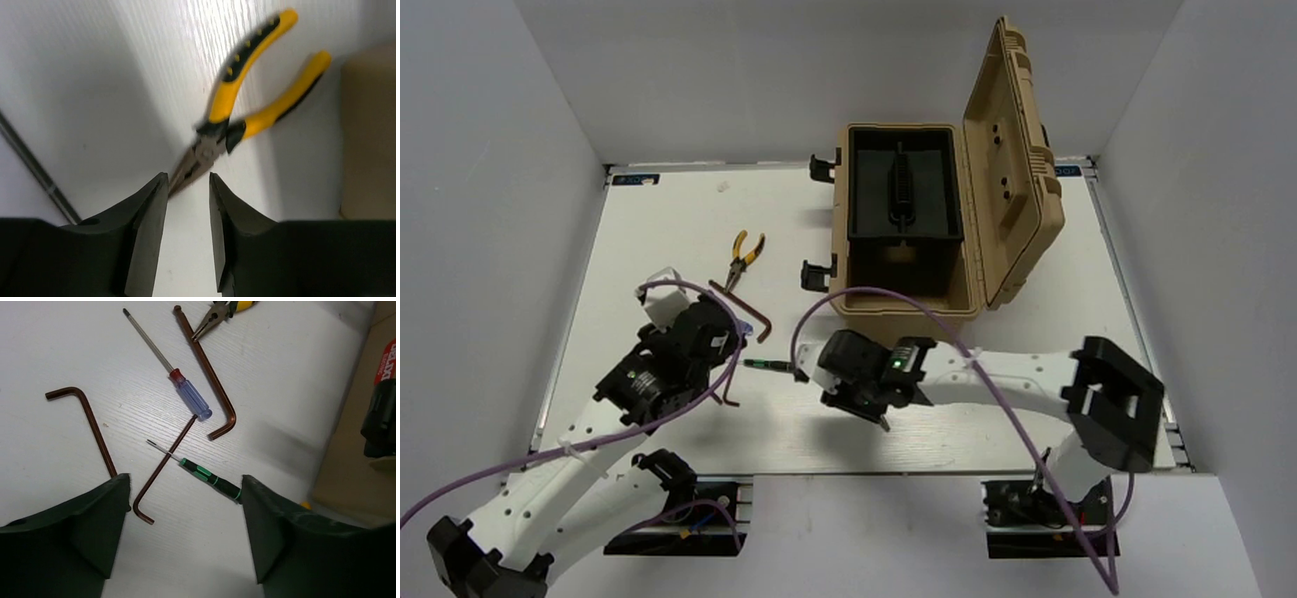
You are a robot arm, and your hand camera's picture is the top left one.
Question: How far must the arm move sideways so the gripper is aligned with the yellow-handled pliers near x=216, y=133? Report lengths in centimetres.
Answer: right by 1.9 cm

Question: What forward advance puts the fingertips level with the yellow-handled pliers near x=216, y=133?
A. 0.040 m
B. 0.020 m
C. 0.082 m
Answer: A.

